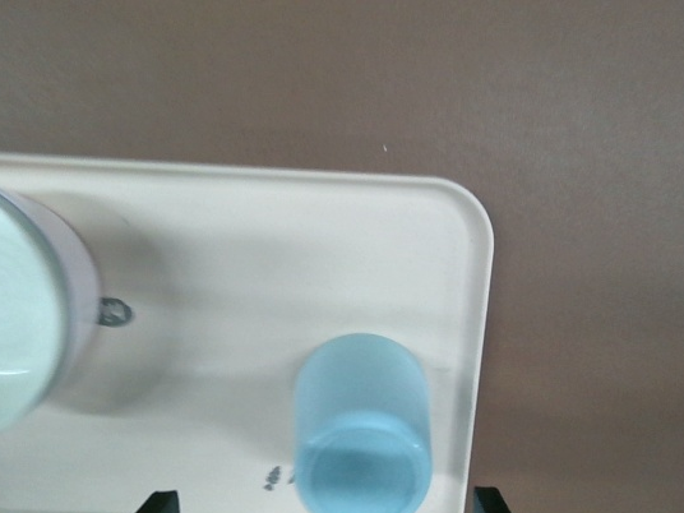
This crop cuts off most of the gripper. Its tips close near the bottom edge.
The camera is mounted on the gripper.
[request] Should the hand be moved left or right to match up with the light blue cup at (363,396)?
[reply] Right.
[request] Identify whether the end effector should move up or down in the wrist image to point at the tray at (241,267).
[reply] Up.
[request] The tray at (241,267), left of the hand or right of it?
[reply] Left.
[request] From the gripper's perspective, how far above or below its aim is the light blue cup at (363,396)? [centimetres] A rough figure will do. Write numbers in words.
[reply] Two centimetres up.
